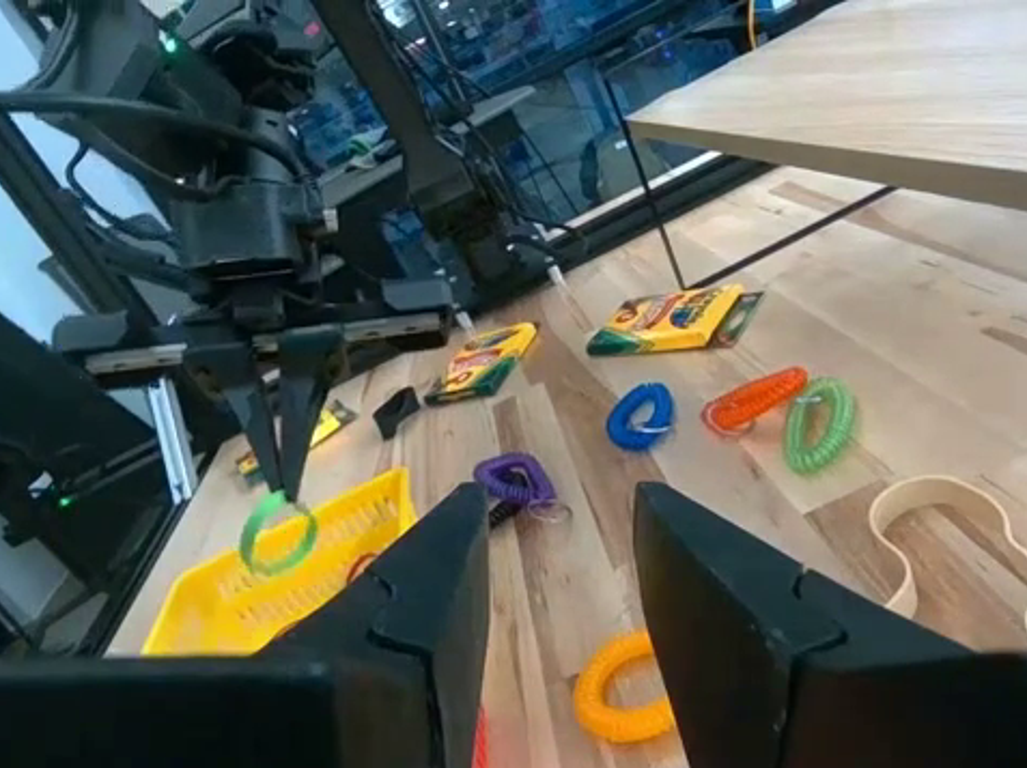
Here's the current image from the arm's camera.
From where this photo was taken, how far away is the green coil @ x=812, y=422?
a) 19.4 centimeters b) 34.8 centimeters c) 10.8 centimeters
b

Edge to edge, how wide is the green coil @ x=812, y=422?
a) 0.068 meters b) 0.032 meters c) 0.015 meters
b

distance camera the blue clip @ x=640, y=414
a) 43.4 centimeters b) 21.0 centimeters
a

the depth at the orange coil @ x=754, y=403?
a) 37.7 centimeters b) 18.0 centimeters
a

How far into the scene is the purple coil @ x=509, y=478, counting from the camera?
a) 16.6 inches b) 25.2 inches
a

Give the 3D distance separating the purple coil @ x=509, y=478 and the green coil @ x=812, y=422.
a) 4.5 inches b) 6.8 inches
b

